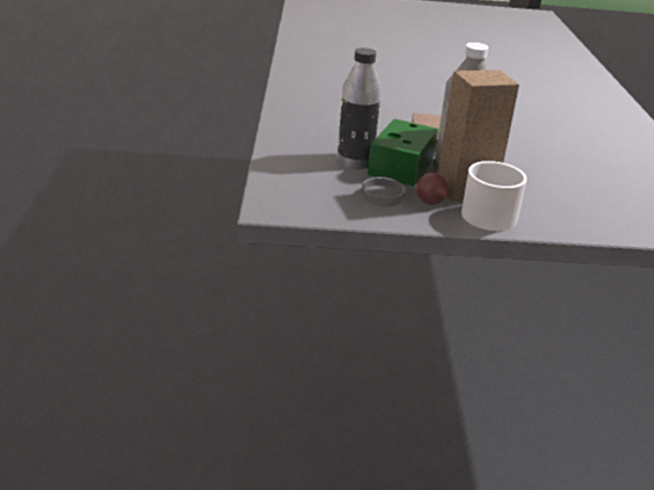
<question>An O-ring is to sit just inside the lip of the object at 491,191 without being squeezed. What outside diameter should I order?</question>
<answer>6.9 cm</answer>
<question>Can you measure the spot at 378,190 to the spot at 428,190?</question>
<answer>7.7 cm</answer>
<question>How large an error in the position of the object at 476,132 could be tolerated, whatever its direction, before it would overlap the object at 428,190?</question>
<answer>1.0 cm</answer>
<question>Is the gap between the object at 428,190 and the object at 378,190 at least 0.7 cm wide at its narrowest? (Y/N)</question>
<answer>Y</answer>
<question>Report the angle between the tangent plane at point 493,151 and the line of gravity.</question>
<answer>0°</answer>
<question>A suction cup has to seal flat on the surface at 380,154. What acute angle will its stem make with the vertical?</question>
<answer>90°</answer>
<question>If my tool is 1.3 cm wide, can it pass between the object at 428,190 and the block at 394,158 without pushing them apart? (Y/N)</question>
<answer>Y</answer>
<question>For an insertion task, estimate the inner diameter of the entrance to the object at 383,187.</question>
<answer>5.5 cm</answer>
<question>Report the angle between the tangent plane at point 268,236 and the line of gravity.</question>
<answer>0°</answer>
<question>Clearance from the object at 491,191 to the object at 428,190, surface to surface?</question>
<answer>2.3 cm</answer>
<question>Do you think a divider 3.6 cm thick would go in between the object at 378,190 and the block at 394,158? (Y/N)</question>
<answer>N</answer>
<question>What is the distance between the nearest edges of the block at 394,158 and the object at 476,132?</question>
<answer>2.5 cm</answer>
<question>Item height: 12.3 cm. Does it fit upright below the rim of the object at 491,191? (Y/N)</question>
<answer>N</answer>
